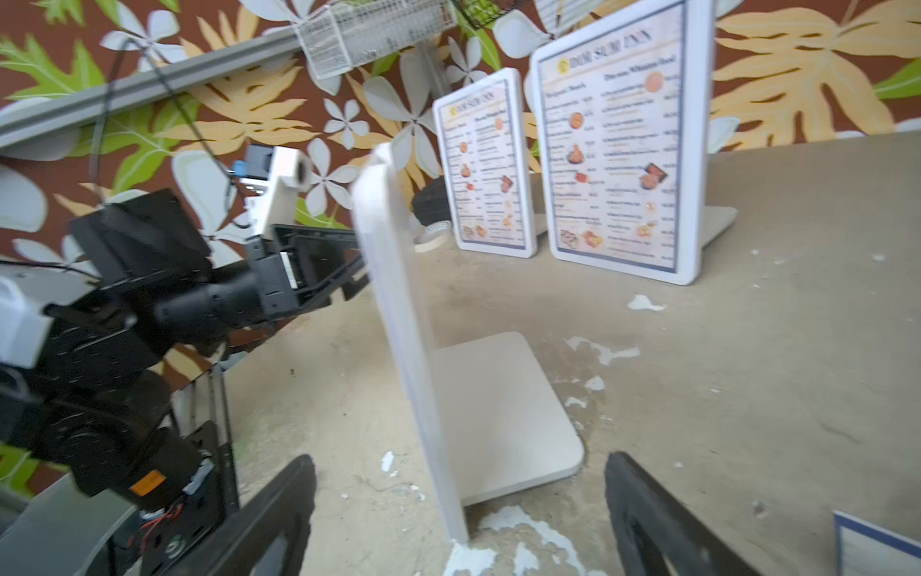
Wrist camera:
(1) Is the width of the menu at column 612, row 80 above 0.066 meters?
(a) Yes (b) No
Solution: a
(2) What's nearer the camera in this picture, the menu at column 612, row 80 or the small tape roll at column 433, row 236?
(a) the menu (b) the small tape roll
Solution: a
